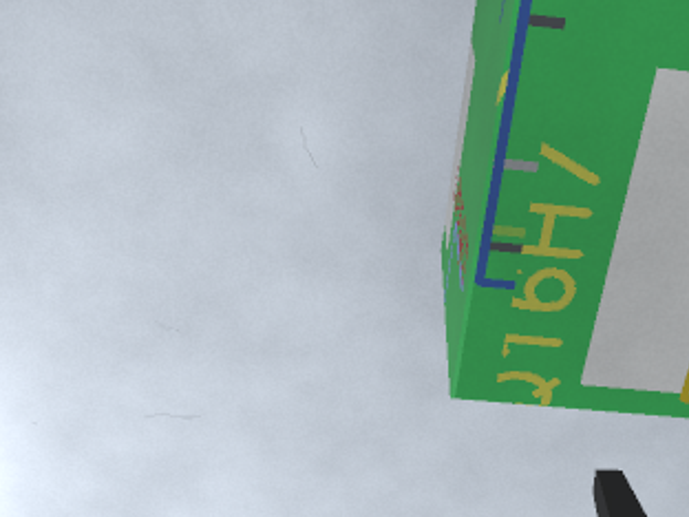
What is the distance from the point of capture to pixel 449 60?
210 mm

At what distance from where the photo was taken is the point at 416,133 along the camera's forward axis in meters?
0.220

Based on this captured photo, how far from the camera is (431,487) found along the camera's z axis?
0.273 m

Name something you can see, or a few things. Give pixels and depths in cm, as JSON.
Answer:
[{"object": "box", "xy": [641, 96], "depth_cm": 14.6}]

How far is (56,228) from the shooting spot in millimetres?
239

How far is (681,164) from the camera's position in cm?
15.1

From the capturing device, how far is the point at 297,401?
26.1 centimetres

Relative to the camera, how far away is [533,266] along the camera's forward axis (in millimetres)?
163

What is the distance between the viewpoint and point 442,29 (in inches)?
8.15
